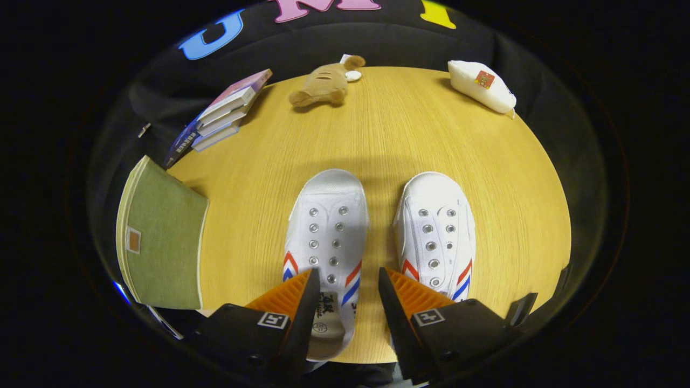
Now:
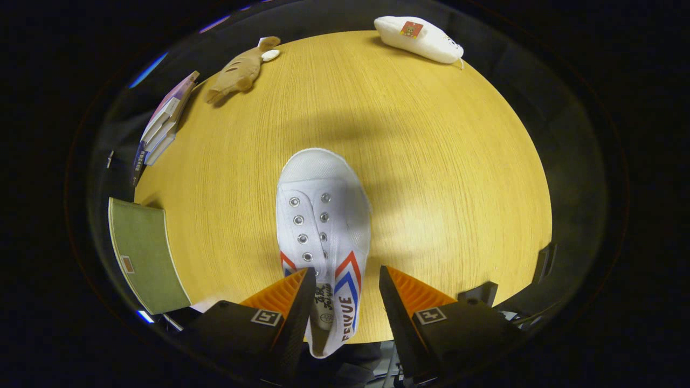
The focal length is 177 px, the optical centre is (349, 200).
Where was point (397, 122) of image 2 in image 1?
[481, 162]
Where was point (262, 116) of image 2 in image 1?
[363, 132]
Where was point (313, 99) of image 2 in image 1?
[413, 129]
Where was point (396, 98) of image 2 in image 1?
[477, 141]
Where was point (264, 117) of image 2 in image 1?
[366, 133]
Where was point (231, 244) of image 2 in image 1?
hidden
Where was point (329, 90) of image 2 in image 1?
[425, 124]
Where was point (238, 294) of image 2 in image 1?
hidden
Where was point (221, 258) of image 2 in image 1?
hidden
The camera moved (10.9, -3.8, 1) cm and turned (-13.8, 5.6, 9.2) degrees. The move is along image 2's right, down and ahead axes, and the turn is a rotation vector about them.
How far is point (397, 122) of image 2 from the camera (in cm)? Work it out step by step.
Same point in image 1: (481, 162)
Lens distortion: too large to triangulate
Depth ≈ 19.8 cm
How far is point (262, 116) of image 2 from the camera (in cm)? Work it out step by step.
Same point in image 1: (363, 132)
Lens distortion: too large to triangulate
Depth ≈ 22.3 cm
